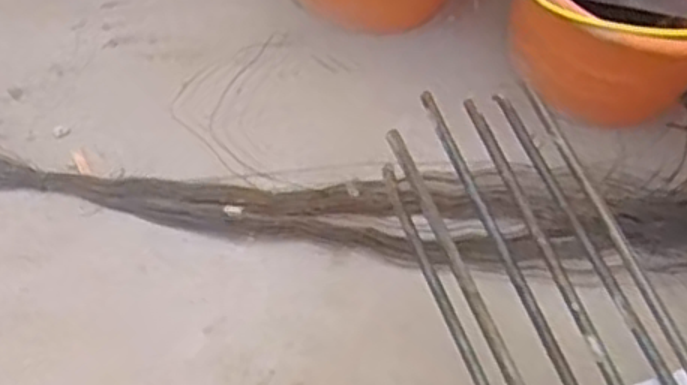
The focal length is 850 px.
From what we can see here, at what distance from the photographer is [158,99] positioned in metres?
0.979

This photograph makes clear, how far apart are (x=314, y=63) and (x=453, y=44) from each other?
0.552 feet

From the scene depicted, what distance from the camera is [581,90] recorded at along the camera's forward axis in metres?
0.990

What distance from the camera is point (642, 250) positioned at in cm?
92.2

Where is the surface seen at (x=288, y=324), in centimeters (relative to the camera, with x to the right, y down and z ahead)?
(-5.6, 13.4, 86.4)

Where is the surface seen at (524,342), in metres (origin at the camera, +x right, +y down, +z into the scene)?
(0.179, 0.149, 0.844)

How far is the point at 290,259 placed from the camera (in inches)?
35.08

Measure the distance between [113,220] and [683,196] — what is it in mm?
637

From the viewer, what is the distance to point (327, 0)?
1024mm

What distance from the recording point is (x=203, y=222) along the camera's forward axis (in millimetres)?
906

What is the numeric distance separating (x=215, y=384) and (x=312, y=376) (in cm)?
9.6

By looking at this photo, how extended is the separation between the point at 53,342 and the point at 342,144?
0.370 m

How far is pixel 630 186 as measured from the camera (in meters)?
0.970

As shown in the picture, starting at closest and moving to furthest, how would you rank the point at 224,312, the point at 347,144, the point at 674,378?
the point at 674,378 < the point at 224,312 < the point at 347,144

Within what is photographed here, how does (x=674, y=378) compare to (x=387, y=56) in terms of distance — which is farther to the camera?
(x=387, y=56)

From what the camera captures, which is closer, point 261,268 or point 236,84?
point 261,268

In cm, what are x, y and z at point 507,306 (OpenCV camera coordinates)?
(16.6, 11.5, 86.1)

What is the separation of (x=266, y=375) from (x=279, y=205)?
0.602 ft

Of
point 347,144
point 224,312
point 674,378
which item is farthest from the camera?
point 347,144

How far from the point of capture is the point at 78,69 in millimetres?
1004

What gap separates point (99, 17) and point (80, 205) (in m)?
0.261

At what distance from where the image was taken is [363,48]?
1029 mm
